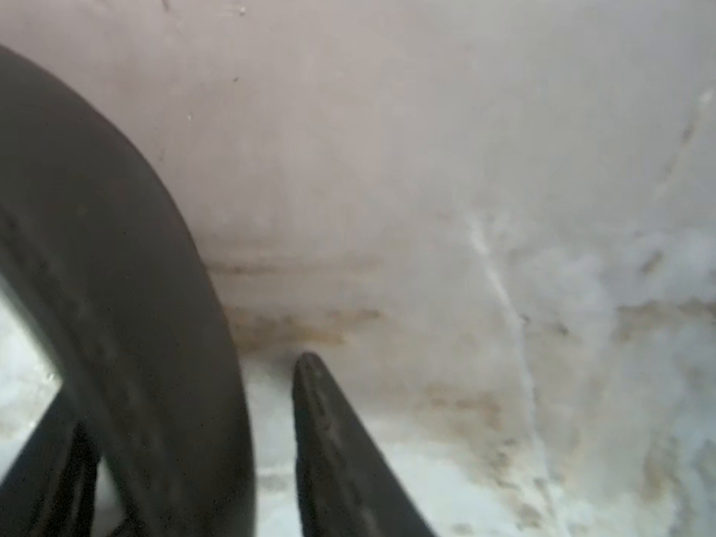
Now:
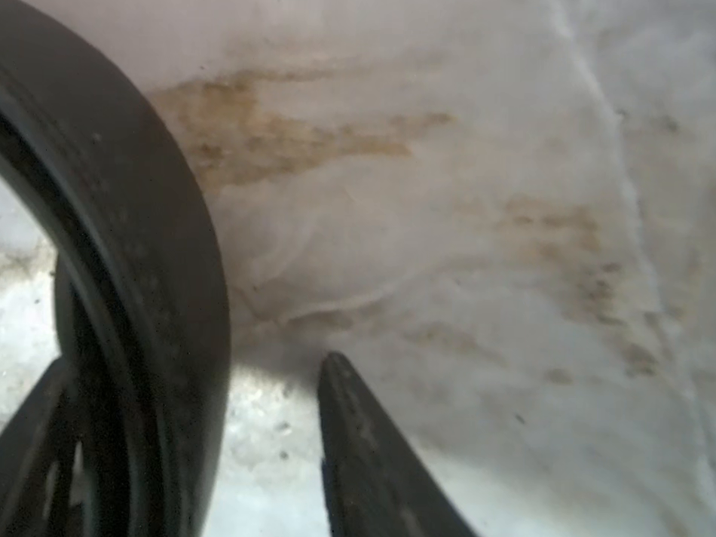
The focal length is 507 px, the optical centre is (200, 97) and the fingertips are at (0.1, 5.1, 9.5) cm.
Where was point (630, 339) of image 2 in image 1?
[522, 499]
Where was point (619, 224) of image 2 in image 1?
[518, 407]
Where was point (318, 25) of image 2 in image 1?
[265, 226]
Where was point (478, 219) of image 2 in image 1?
[401, 400]
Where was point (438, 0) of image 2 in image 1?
[374, 213]
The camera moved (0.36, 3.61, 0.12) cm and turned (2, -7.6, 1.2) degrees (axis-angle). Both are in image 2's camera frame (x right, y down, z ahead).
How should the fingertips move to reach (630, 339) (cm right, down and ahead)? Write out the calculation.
Same point in image 1: (522, 499)
Lens distortion: small
Without the rotation = (522, 499) rotated by (-2, 7.6, -1.2) degrees = (648, 565)
Shift in y = 565 - 339 = 226 px
Pixels from centre = 565 - 97 = 468 px
Depth = (focal length · move down - pixels from centre · move ahead) / shift = (507 · 3.61 - 468 · 0.12) / 226 = (1830.27 - 56.16) / 226 = 1774.11 / 226 = 7.9 cm
Right of the camera ≈ 6.8 cm
Down from the camera ≈ 3.5 cm
Offset = (right, down, depth) - fingertips = (6.8, 3.5, 7.9) - (0.1, 5.1, 9.5) = (6.7, -1.6, -1.6) cm
If I closed now, would that point be between the fingertips? no
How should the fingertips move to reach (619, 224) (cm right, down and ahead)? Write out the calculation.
Same point in image 1: (518, 407)
Lens distortion: small
Without the rotation = (518, 407) rotated by (-2, 7.6, -1.2) degrees = (638, 457)
Shift in y = 457 - 224 = 233 px
Pixels from centre = 457 - 97 = 360 px
Depth = (focal length · move down - pixels from centre · move ahead) / shift = (507 · 3.61 - 360 · 0.12) / 233 = (1830.27 - 43.2) / 233 = 1787.07 / 233 = 7.7 cm
Right of the camera = (x - centre x) · depth / focal length = (619 - 200) · 7.7 / 507 = 6.4 cm
Down from the camera = (y - centre y) · depth / focal length = (224 - 97) · 7.7 / 507 = 1.9 cm
Offset = (right, down, depth) - fingertips = (6.4, 1.9, 7.7) - (0.1, 5.1, 9.5) = (6.3, -3.2, -1.8) cm
If I closed now, would that point be between the fingertips? no
